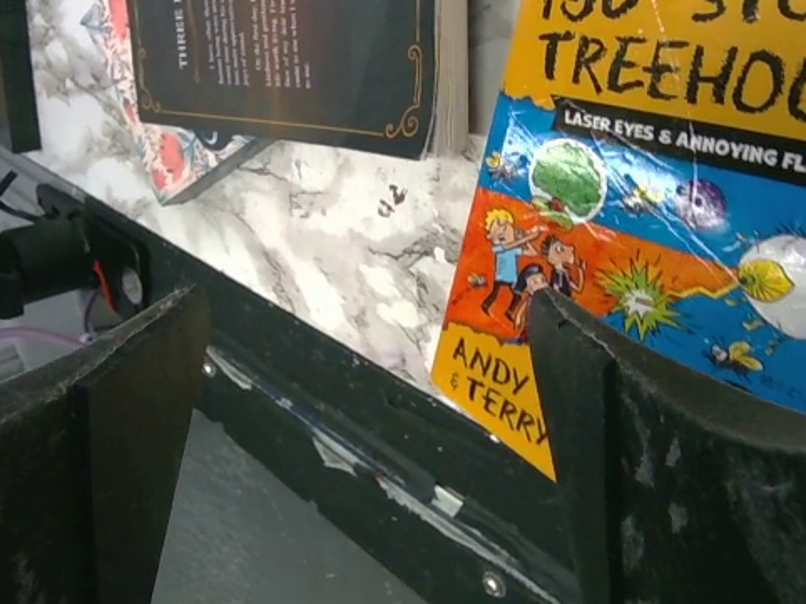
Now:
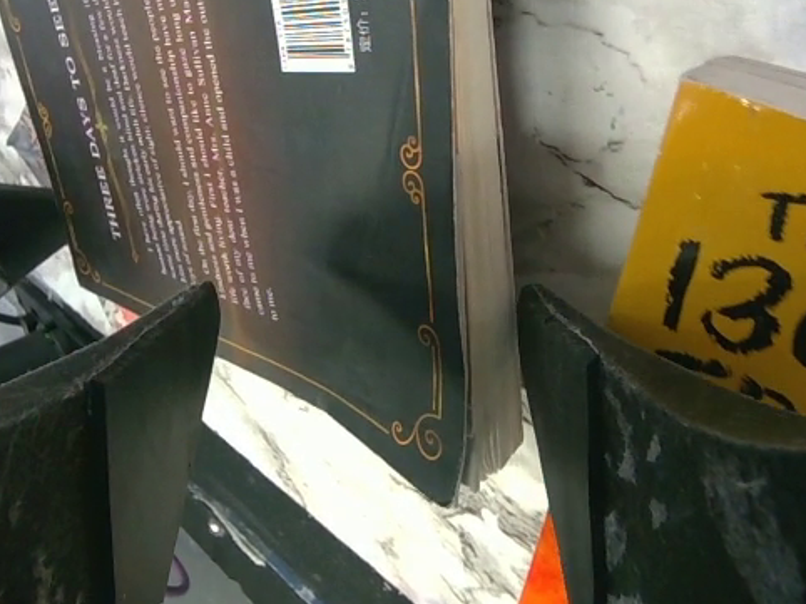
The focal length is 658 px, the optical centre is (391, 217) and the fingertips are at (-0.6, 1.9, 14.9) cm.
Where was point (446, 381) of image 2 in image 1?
[424, 80]
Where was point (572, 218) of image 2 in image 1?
out of view
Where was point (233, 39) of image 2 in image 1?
out of view
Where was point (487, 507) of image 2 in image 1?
[438, 245]
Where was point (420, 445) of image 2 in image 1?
[404, 130]
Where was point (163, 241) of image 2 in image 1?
[224, 55]
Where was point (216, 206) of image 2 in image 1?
[275, 11]
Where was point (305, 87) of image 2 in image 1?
out of view
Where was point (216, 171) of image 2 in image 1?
out of view
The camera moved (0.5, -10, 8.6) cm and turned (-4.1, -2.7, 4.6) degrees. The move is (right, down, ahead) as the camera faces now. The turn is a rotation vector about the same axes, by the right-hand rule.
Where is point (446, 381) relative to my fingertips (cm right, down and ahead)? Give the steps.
In image 1: (424, 80)
Lens distortion: small
Corrected for the turn = (424, 80) rotated by (4.1, 2.7, -4.6) degrees = (443, 26)
Shift in y = 26 - 381 = -355 px
Pixels from centre = 26 - 217 = -191 px
Depth = (focal length · move down - pixels from centre · move ahead) / shift = (658 · (-10) - (-191) · 8.6) / (-355) = (-6580 - (-1642.6)) / (-355) = -4937.4 / (-355) = 13.9 cm
Right of the camera = (x - centre x) · depth / focal length = (446 - 391) · 13.9 / 658 = 1.2 cm
Down from the camera = (y - centre y) · depth / focal length = (381 - 217) · 13.9 / 658 = 3.5 cm
From the fingertips = (right, down, depth) - fingertips = (1.2, 3.5, 13.9) - (-0.6, 1.9, 14.9) = (1.8, 1.6, -1.0) cm
Would closing now pinch that exact spot? yes
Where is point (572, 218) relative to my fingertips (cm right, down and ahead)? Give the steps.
In image 1: out of view, so can't triangulate
Estimated depth ≈ 14.4 cm
Right of the camera = (x - centre x) · depth / focal length = (572 - 391) · 14.4 / 658 = 4.0 cm
Down from the camera = (y - centre y) · depth / focal length = (218 - 217) · 14.4 / 658 = 0.0 cm
From the fingertips = (right, down, depth) - fingertips = (4.0, 0.0, 14.4) - (-0.6, 1.9, 14.9) = (4.6, -1.9, -0.5) cm
Would closing now pinch that exact spot? maybe
